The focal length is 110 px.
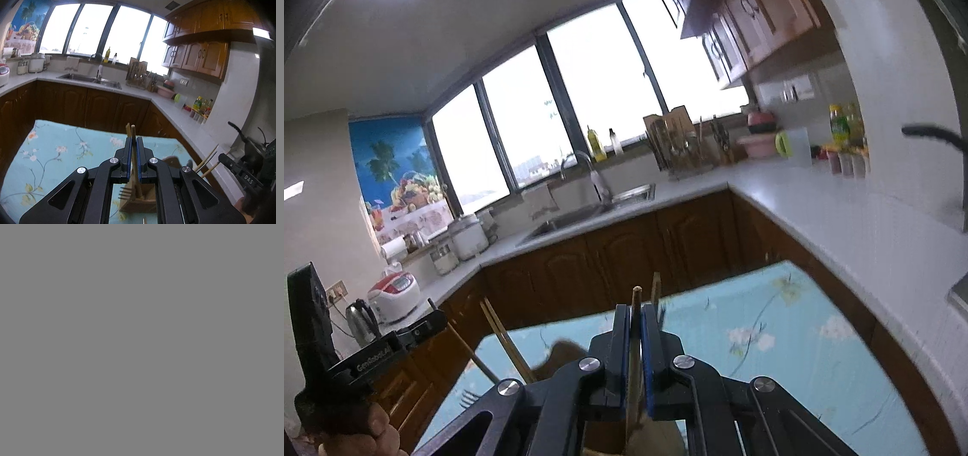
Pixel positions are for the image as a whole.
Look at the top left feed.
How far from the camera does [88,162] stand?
308mm

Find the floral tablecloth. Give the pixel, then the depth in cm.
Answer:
[60,151], 29.6 cm

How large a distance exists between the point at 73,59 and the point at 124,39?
879 mm

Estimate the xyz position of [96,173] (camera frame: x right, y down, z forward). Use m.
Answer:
(-0.028, 0.045, 0.068)

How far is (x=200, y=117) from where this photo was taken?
0.867 meters

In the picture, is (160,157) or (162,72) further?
(162,72)

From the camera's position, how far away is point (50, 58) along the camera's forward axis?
3.830 feet

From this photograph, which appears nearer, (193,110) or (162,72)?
(193,110)

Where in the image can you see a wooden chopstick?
(134, 162)

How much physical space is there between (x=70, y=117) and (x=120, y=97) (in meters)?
0.648

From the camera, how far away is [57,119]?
42.78 inches

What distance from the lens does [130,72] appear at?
1.380 meters

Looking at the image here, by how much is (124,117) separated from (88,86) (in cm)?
55.2

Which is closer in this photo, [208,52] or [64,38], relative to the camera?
[208,52]

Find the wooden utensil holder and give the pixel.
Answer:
(138,203)

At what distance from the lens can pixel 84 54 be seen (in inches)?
56.13

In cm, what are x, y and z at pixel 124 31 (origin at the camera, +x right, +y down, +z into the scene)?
(-14.1, -137.6, 140.8)

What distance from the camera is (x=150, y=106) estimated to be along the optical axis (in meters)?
1.195

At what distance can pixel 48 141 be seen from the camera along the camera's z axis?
30.7 cm

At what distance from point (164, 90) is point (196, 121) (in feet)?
2.417
